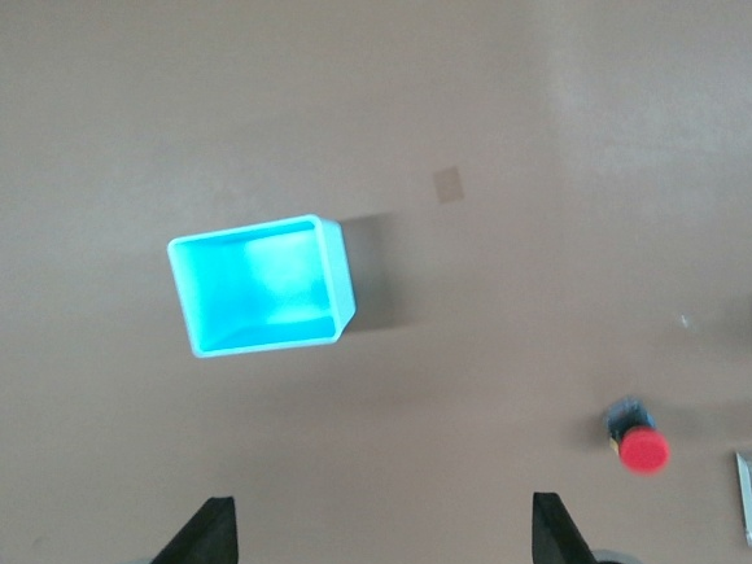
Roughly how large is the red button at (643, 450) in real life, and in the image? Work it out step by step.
Actual size ≈ 3.7 cm
Edge pixels: (620, 450), (669, 450)
Apparent size = 669 - 620 = 49 px
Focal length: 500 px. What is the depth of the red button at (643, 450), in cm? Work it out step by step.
Distance from the camera = focal length × actual size / apparent size = 500 × 3.7 / 49 = 37.8 cm
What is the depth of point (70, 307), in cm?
55.4
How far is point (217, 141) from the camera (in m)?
0.482
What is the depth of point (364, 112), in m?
0.452
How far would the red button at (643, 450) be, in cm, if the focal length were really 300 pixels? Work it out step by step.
Distance from the camera = focal length × actual size / apparent size = 300 × 3.7 / 49 = 22.7 cm
